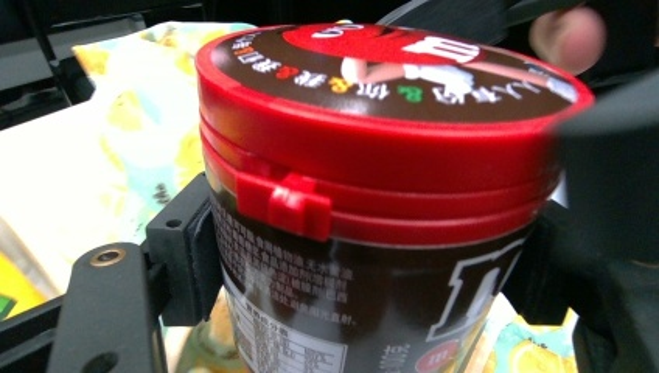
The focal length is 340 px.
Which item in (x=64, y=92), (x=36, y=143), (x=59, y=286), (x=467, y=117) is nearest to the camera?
(x=467, y=117)

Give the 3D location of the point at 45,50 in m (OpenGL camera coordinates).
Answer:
(-0.655, 0.314, -0.772)

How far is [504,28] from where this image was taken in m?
0.11

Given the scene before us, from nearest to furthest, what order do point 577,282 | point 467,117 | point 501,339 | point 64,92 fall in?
point 467,117 < point 577,282 < point 501,339 < point 64,92

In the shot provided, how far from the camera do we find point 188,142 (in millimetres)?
140

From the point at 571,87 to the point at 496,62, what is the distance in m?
0.01

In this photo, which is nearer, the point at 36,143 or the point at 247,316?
the point at 247,316

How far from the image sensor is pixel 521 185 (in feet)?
0.16

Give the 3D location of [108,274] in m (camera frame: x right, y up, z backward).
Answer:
(-0.043, -0.017, -0.065)

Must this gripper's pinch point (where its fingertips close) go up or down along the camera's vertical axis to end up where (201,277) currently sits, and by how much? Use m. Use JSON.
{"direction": "down", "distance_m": 0.019}

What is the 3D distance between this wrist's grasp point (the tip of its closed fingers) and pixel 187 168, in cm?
7.3

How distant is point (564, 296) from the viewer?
0.247ft

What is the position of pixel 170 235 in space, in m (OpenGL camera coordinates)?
(-0.034, -0.010, -0.072)

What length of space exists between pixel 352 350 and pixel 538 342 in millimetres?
188

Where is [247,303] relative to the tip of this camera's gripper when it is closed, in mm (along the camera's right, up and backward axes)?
(-27, -23, 40)

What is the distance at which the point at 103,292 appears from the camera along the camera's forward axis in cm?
6.0

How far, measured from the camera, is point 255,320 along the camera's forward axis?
73mm

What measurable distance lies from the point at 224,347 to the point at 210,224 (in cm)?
6.5

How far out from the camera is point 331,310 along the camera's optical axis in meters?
0.06

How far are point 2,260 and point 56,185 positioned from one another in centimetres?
18.6

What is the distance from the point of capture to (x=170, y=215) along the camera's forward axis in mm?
77

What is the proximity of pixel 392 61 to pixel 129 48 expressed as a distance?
0.16 meters

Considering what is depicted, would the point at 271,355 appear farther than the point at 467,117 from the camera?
Yes

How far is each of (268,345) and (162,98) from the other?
0.12 m

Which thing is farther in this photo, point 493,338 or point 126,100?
point 493,338

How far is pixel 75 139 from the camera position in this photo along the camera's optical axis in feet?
1.14

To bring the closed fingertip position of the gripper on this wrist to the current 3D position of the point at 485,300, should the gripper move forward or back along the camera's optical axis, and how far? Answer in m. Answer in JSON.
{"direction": "back", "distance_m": 0.044}
